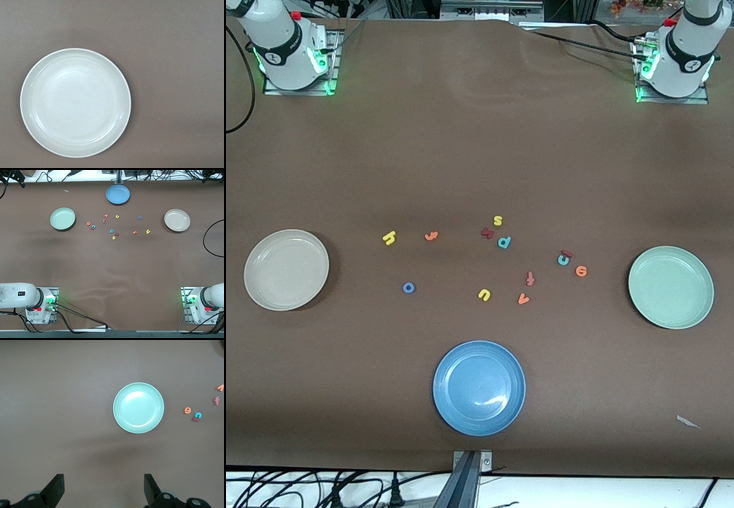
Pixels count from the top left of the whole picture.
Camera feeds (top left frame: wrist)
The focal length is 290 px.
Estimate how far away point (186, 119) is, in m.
0.540
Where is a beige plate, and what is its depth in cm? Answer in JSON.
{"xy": [75, 103], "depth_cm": 53.7}
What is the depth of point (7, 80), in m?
0.538
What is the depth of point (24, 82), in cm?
51.0
